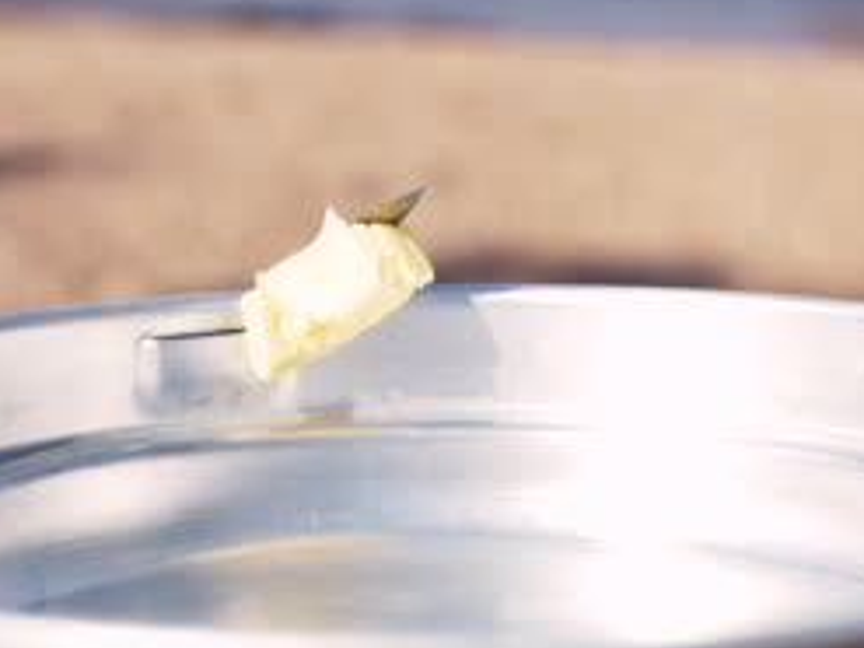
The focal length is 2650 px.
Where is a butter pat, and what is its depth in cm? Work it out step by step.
Position in the image: (330, 292)
Edge pixels: (246, 348), (411, 239)
Span in the image = sqrt((411 - 246)^2 + (348 - 239)^2) = 198 px
Physical span ≈ 2.5 cm
Depth = focal length * physical span / span in the image = 2650 * 2.5 / 198 = 33.5 cm
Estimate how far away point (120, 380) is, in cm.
34.9
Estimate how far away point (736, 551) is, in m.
0.36
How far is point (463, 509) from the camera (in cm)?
36.4
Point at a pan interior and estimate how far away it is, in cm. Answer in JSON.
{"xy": [459, 530], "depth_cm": 36.0}
